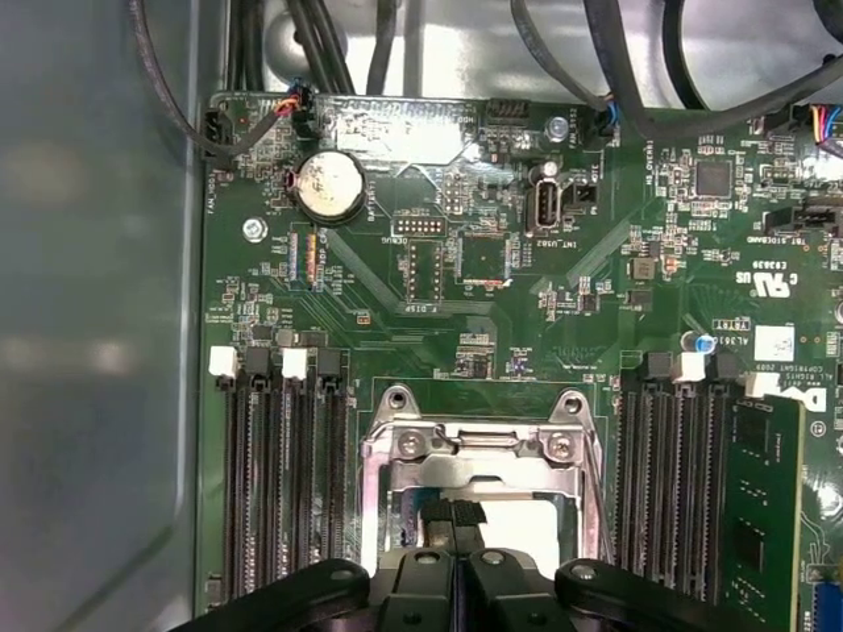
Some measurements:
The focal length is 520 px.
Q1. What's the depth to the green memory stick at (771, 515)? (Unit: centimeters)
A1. Approximately 14.5 cm

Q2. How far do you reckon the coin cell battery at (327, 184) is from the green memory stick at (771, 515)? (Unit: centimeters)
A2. Approximately 16.0 cm

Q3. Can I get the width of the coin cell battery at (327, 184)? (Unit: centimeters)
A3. Approximately 2.3 cm

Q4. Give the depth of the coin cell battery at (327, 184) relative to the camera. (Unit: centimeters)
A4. Approximately 15.9 cm

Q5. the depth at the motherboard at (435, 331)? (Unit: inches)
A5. Approximately 6.6 in

